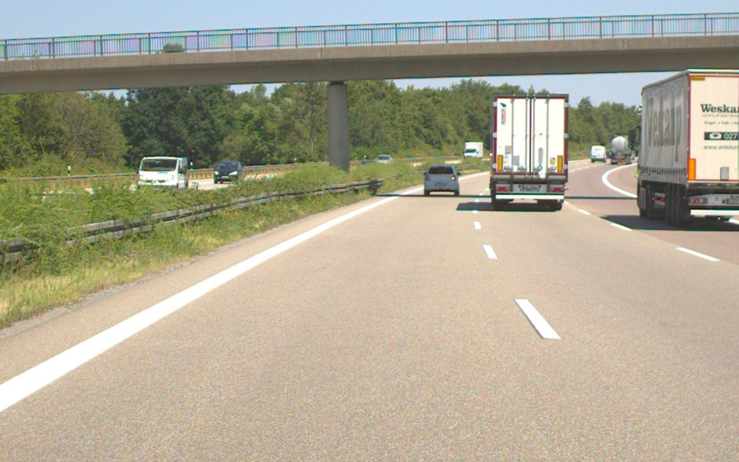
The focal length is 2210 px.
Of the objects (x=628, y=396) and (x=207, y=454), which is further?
(x=628, y=396)

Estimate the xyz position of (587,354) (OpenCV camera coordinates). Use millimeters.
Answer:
(1747, 988, 17772)

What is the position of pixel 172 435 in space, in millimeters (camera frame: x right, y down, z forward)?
(-1099, 1132, 12413)

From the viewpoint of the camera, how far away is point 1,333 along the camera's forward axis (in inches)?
790

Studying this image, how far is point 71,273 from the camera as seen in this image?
28152 mm

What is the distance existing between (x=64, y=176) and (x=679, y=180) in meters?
36.2

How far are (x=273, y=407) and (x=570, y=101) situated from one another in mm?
61410

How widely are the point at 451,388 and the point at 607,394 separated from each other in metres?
1.08

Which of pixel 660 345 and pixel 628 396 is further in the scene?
pixel 660 345

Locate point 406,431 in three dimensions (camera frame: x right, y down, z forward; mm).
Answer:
(215, 1133, 12594)

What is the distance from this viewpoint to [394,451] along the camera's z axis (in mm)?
11785

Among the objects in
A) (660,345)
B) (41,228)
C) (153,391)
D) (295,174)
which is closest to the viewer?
(153,391)

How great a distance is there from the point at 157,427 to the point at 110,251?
20.2m

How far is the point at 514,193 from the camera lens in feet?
245

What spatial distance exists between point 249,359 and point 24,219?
10314 millimetres

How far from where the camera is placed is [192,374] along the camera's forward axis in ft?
52.5

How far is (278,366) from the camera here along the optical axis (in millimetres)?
16653

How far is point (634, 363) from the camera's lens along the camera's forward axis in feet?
56.3

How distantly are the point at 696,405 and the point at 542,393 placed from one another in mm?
1115

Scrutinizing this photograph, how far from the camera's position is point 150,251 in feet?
112

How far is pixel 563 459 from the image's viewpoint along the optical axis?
37.7 feet

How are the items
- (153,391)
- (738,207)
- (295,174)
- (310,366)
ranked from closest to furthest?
(153,391) → (310,366) → (738,207) → (295,174)

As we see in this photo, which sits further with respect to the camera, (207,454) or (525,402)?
(525,402)
